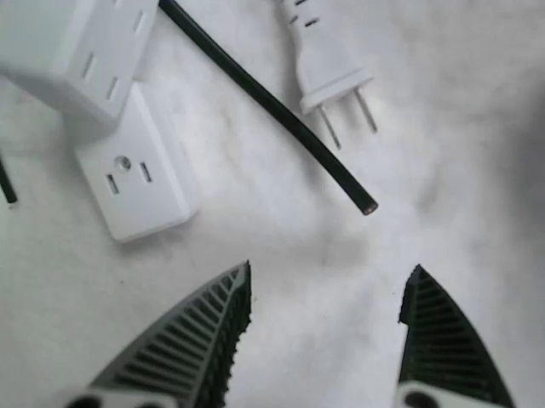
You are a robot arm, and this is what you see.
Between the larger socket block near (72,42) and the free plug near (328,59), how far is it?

Best guess: 7.1 centimetres.

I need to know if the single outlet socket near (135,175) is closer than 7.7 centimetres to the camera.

No.

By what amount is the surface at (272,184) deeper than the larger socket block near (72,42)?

Something like 4.9 centimetres.

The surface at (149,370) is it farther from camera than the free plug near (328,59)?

No.

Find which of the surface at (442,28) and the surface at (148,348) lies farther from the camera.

My answer is the surface at (442,28).

